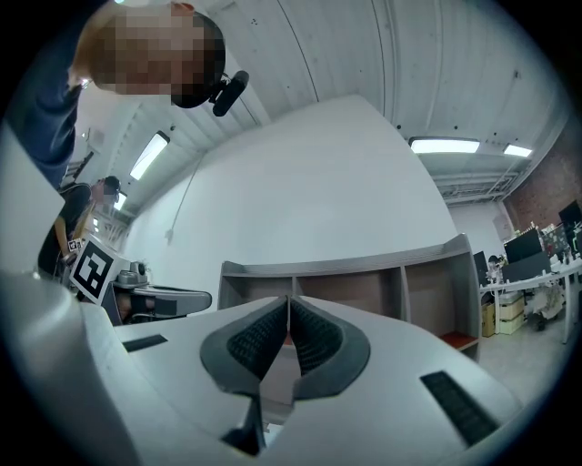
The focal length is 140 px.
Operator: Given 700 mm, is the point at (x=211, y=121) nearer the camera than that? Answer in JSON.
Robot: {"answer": false}
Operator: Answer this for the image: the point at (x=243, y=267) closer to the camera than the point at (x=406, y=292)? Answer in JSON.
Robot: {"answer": false}
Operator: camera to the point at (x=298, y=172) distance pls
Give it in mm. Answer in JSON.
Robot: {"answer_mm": 769}
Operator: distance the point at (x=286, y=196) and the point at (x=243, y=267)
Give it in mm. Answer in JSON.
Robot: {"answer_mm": 429}
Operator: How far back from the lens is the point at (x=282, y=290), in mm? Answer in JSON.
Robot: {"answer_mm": 531}
